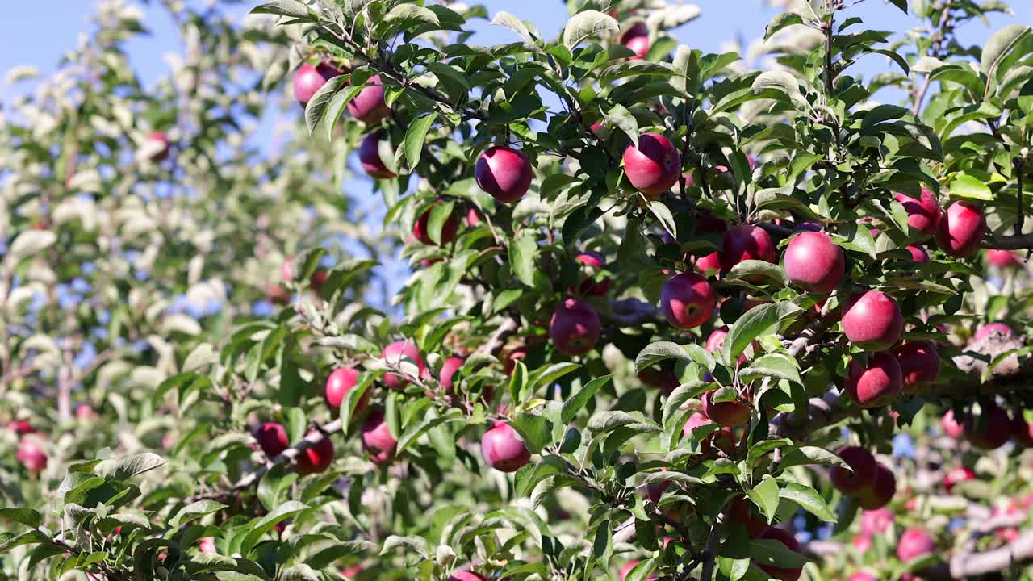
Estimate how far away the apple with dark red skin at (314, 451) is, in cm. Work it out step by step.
Edges: (316, 431), (316, 473)
Real size ≈ 6.2 cm
Apparent size = 473 - 431 = 42 px
Focal length ≈ 2660 px
Depth = focal length × real size / apparent size = 2660 × 6.2 / 42 = 392.7 cm
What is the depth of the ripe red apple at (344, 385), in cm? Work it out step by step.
Edges: (355, 368), (355, 413)
Real size ≈ 6.4 cm
Apparent size = 413 - 368 = 45 px
Depth = focal length × real size / apparent size = 2660 × 6.4 / 45 = 378.3 cm
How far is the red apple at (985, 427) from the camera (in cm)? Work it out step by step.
Edges: (965, 427), (1012, 427)
Real size ≈ 6.7 cm
Apparent size = 1012 - 965 = 47 px
Depth = focal length × real size / apparent size = 2660 × 6.7 / 47 = 379.2 cm
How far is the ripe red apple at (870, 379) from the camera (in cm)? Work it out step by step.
Edges: (845, 382), (903, 382)
Real size ≈ 7.3 cm
Apparent size = 903 - 845 = 58 px
Depth = focal length × real size / apparent size = 2660 × 7.3 / 58 = 334.8 cm
